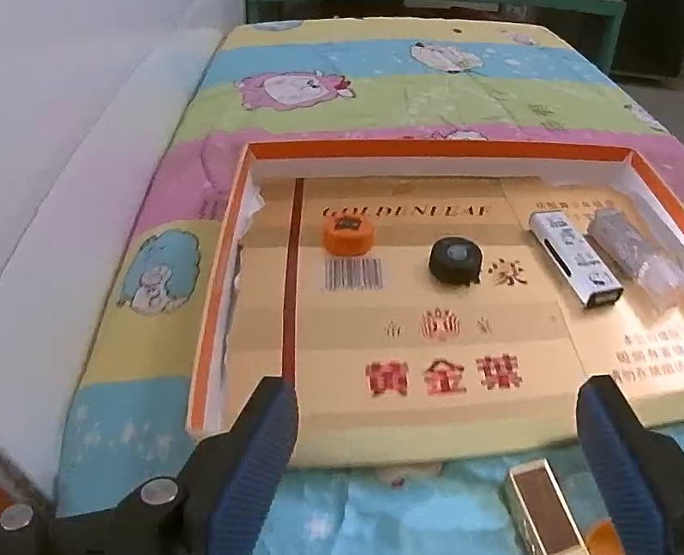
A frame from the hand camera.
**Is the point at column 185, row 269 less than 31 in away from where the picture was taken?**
yes

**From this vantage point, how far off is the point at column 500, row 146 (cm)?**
36.3 cm

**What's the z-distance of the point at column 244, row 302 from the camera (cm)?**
28.2 cm

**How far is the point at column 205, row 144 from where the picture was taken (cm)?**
42.7 cm

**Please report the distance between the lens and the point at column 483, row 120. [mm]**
458 mm

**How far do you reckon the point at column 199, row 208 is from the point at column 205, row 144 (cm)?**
9.3 cm

